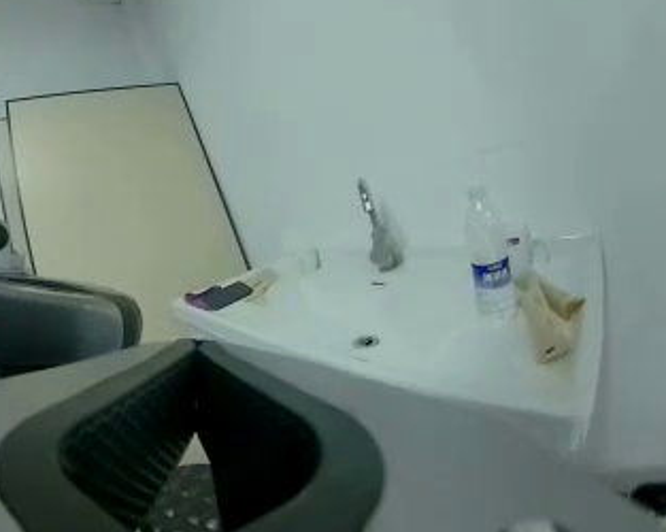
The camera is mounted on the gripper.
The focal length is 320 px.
Operator: Determine whether the sink seen at (428, 341) or the spot at (288, 96) is closer to the camera.
Robot: the sink seen at (428, 341)
Operator: Determine whether the spot at (350, 324) or the spot at (262, 233) is closer to the camera.
Robot: the spot at (350, 324)
Operator: Determine whether the spot at (109, 150) or the spot at (52, 203) is closer to the camera.
Robot: the spot at (52, 203)
Operator: What distance separates the spot at (250, 96) from the camera?
Robot: 1.132 m
